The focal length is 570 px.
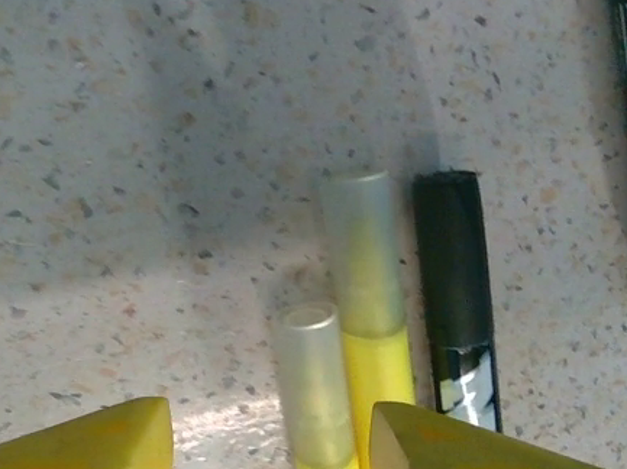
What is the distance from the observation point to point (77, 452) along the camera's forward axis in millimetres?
69

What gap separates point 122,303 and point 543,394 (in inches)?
4.41

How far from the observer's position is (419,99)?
130mm

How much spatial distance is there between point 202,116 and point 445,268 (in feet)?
0.20

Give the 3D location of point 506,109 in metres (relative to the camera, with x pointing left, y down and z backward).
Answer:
(-0.045, -0.029, -0.136)

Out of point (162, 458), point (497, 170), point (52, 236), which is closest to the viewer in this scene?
point (162, 458)

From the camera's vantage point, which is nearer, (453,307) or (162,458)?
(162,458)

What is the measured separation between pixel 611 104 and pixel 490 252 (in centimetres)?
4.6

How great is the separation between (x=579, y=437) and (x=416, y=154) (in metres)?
0.09

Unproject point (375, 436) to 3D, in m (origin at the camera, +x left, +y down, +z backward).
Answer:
(-0.010, 0.032, -0.090)

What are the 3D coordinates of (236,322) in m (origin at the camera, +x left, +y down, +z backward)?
(0.018, 0.020, -0.130)

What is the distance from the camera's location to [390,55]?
0.13 meters

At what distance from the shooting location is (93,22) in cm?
10.9

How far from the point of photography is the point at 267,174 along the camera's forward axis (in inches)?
4.90

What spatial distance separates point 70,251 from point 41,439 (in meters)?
0.05

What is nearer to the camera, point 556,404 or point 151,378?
point 151,378

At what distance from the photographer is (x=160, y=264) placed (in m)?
0.12

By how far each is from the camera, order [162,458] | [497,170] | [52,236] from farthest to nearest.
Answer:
[497,170] → [52,236] → [162,458]

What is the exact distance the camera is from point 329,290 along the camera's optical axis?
0.13 m

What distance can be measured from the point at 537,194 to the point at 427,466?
0.09 meters

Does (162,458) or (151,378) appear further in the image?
(151,378)

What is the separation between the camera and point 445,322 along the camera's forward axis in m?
0.13

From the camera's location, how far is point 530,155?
0.458 feet
